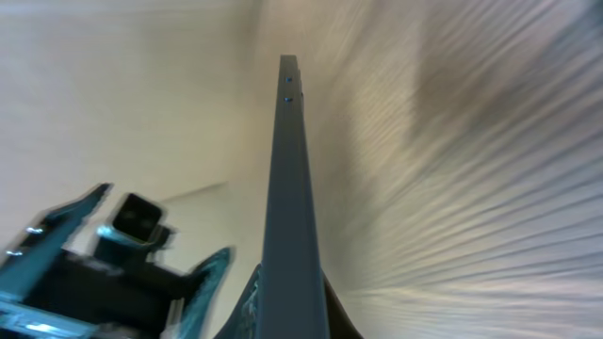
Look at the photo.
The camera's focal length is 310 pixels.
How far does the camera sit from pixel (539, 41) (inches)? About 5.7 in
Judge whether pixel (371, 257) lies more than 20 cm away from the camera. Yep
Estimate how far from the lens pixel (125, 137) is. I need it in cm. About 52.3 cm
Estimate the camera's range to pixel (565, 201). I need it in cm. About 15.6 cm
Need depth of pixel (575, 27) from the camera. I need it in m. About 0.133 m
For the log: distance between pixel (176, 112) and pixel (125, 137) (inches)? About 3.9 in
